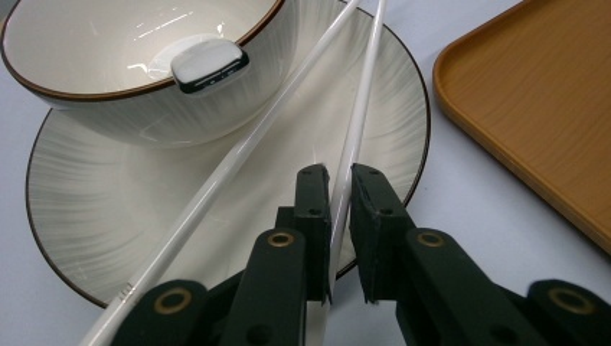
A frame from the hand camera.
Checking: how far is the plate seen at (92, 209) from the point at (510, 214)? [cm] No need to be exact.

About 19 centimeters, straight-line.

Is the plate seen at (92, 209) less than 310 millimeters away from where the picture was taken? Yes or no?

Yes

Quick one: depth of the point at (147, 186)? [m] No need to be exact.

The depth is 0.15 meters.

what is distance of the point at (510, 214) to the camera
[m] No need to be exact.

Around 0.13 meters.

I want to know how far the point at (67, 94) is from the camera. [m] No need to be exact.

About 0.10 meters.

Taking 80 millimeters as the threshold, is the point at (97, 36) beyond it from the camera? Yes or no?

Yes

